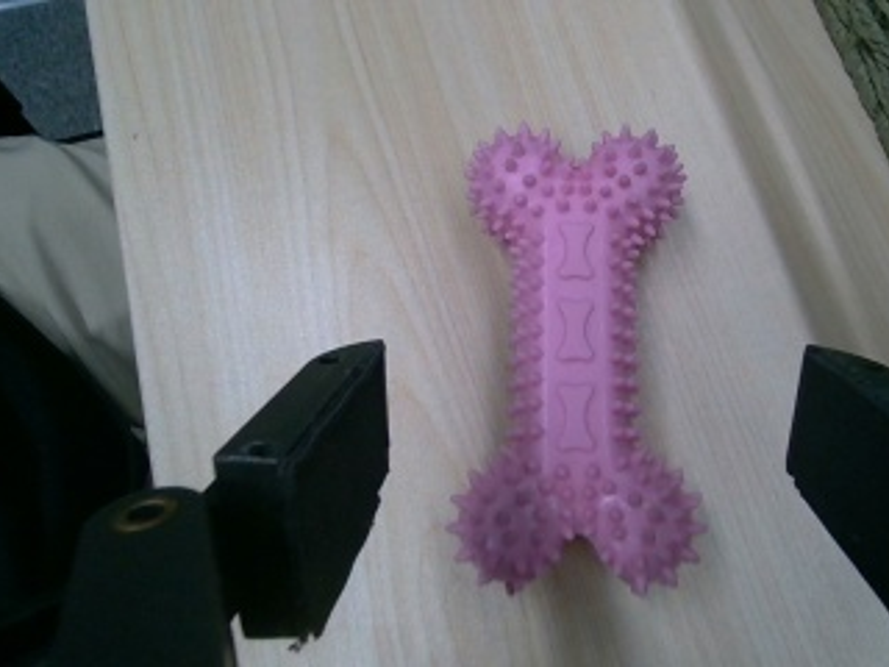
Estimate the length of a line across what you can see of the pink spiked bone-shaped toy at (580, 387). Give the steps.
Real size: about 9.3 cm
Edge pixels: (577, 534), (587, 161)
Size in the image = sqrt((587 - 577)^2 + (534 - 161)^2) = 373 px
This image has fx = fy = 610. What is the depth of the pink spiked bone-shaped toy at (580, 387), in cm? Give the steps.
Depth = focal length * real size / size in the image = 610 * 9.3 / 373 = 15.2 cm
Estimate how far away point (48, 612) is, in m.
0.220
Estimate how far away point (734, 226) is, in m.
0.182
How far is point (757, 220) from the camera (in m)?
0.183
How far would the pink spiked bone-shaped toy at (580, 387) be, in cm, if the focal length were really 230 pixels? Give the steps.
Depth = focal length * real size / size in the image = 230 * 9.3 / 373 = 5.7 cm
